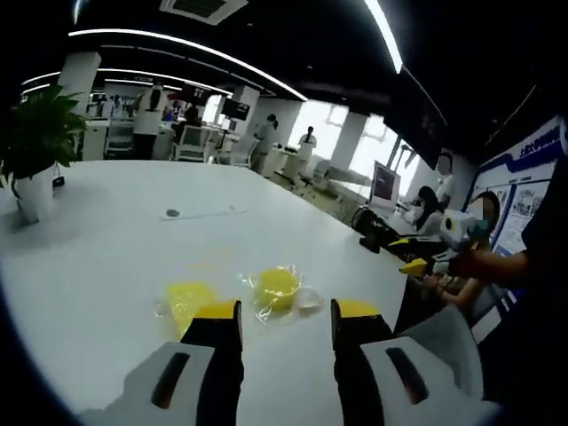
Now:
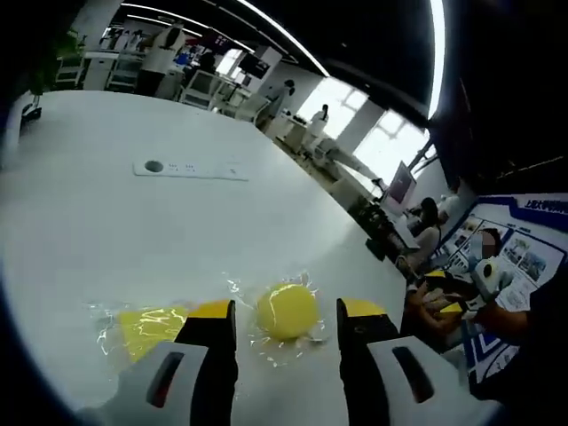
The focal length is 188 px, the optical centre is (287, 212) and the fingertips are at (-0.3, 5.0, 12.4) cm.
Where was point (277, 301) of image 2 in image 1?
[272, 281]
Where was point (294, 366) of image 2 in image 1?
[291, 332]
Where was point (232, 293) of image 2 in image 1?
[245, 285]
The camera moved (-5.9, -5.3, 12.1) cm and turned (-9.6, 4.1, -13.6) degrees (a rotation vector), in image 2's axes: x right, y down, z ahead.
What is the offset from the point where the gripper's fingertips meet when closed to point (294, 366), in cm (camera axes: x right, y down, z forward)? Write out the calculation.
Match in image 1: (291, 332)
Lens distortion: too large to triangulate
Depth by eye ~ 17.8 cm
Right of the camera ~ 0.9 cm
Down from the camera ~ 19.4 cm
From the fingertips = (right, down, depth) - fingertips = (0.9, 19.4, 17.8) - (-0.3, 5.0, 12.4) = (1.2, 14.4, 5.4) cm
Would the fingertips close on that exact spot? no
